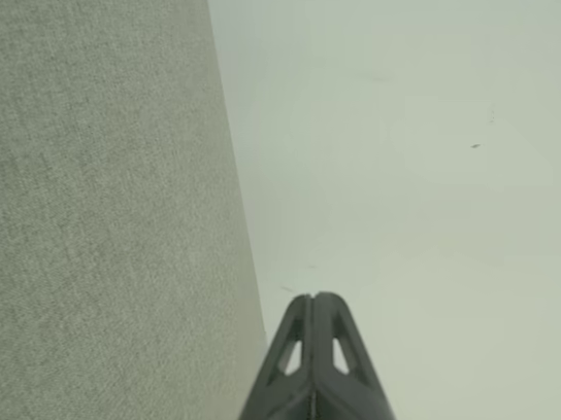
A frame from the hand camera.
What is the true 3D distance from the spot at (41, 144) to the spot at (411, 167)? 0.393 m
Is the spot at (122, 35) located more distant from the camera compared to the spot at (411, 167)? no
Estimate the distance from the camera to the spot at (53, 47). 0.231 m
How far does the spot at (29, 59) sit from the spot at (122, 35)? 0.084 m
